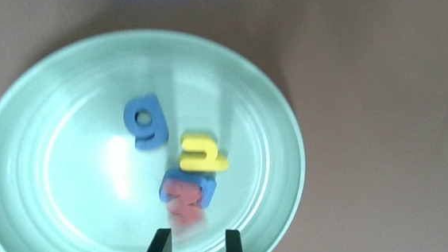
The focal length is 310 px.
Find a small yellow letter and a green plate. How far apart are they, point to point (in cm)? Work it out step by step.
Small yellow letter: pixel (203, 155), depth ≈ 21.1 cm
Green plate: pixel (48, 184), depth ≈ 20.0 cm
Gap in the image plane ≈ 10.3 cm
Depth gap = 21.1 − 20.0 = 1.1 cm
Total distance = √(gap in the image plane² + depth gap²) = √(10.3² + 1.1²) = 10.4 cm
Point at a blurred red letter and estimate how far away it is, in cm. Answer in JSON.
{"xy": [187, 214], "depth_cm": 22.9}
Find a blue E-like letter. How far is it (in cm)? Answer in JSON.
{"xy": [208, 191], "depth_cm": 21.7}
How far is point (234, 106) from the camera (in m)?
0.201
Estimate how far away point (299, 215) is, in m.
0.258
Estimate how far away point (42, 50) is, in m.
0.173
